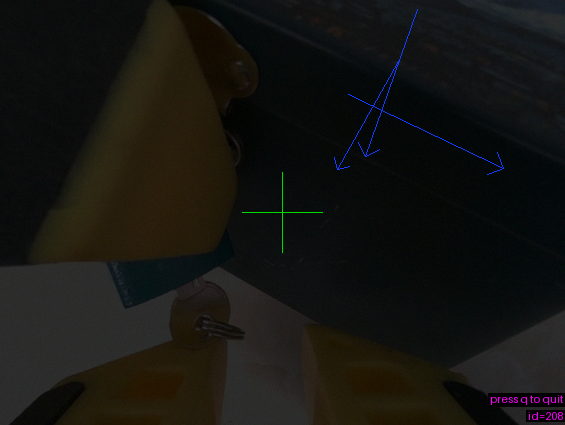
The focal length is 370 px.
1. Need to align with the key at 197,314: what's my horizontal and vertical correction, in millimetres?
left: 14mm, up: 17mm
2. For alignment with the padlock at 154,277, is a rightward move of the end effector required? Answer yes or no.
no
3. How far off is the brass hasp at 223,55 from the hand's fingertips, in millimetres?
roughly 68mm
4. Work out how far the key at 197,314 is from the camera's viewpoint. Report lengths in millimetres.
roughly 79mm
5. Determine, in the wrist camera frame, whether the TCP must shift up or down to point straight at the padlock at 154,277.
up
